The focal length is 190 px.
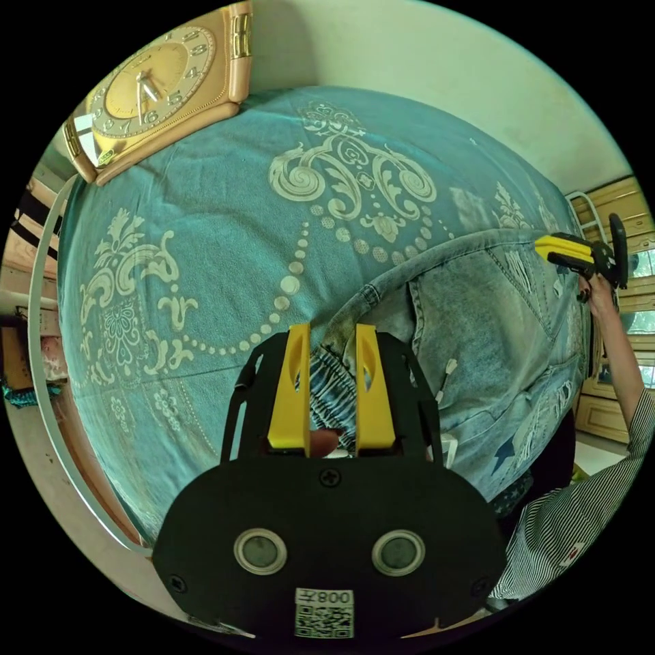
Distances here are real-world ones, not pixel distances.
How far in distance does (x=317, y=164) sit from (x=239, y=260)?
178 mm

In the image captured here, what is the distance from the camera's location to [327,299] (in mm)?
216

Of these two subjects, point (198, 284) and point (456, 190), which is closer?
point (198, 284)

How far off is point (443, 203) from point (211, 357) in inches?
16.01

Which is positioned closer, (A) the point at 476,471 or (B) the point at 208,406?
(B) the point at 208,406

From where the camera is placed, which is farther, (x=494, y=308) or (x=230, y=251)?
(x=494, y=308)

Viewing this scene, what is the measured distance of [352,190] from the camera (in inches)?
8.61

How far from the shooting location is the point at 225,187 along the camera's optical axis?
0.194 meters

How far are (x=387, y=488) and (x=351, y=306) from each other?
166mm

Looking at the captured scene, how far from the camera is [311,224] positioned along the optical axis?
8.37 inches

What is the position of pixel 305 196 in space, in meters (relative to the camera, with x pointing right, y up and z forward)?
(-0.031, 0.177, 0.211)

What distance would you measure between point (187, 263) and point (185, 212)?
80 mm

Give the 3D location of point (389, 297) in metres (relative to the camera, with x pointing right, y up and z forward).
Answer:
(0.069, 0.041, 0.212)

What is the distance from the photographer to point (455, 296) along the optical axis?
0.227 metres

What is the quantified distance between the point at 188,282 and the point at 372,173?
0.294 m

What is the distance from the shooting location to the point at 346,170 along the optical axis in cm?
21.7

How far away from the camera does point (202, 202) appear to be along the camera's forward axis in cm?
19.0

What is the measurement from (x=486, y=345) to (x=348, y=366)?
0.713 ft

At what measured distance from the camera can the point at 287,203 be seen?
0.681 feet

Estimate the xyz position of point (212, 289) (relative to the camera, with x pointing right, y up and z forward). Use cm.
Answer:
(-13.7, 5.1, 19.7)

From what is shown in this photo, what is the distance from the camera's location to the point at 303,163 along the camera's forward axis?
0.682 feet
